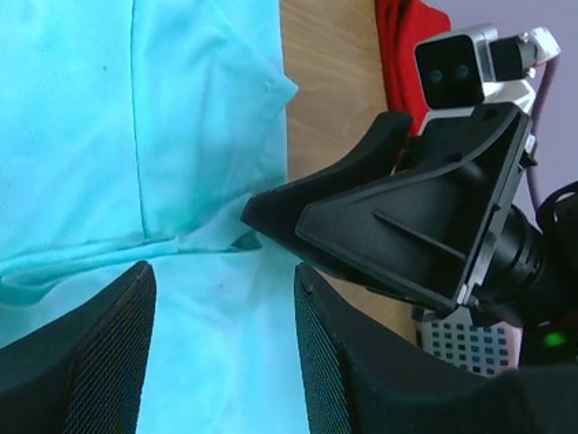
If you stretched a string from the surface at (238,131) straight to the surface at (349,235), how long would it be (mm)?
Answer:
About 110mm apart.
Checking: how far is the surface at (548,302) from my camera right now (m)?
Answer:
Roughly 0.315m from the viewpoint.
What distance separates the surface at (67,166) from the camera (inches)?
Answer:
It's about 7.6in away.
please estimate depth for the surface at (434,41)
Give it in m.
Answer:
Approximately 0.308m.
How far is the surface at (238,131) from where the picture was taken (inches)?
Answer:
11.9in or so.
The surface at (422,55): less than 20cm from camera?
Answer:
no
